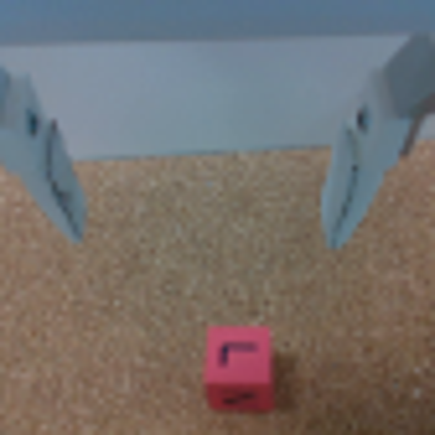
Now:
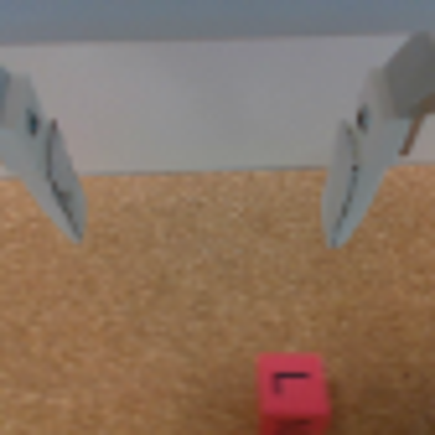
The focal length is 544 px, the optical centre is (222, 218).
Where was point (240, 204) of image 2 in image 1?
[221, 186]
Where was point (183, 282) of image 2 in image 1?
[155, 261]
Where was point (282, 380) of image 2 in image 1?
[229, 352]
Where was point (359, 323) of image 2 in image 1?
[326, 300]
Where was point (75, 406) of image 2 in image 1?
[37, 376]
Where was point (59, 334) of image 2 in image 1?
[32, 310]
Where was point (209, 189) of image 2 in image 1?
[192, 172]
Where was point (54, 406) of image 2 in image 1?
[18, 376]
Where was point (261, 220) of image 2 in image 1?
[240, 200]
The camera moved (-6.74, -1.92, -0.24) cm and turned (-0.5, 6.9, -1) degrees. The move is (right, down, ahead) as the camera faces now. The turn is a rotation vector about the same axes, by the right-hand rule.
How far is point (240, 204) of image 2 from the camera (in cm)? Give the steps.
Same point in image 1: (221, 186)
Lens distortion: small
Without the rotation = (221, 186) rotated by (0.5, -6.9, 1) degrees = (156, 180)
Parallax in x = 156 - 240 = -84 px
Pixels from centre = 156 - 222 = -66 px
Depth = (focal length * move right - pixels from centre * move ahead) / parallax = (544 * (-6.74) - (-66) * (-0.24)) / (-84) = (-3666.56 - 15.84) / (-84) = -3682.4 / (-84) = 43.8 cm
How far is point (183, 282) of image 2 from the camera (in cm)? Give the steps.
Same point in image 1: (155, 261)
Lens distortion: small
Without the rotation = (155, 261) rotated by (0.5, -6.9, 1) degrees = (87, 255)
Parallax in x = 87 - 183 = -96 px
Pixels from centre = 87 - 222 = -135 px
Depth = (focal length * move right - pixels from centre * move ahead) / parallax = (544 * (-6.74) - (-135) * (-0.24)) / (-96) = (-3666.56 - 32.4) / (-96) = -3698.96 / (-96) = 38.5 cm
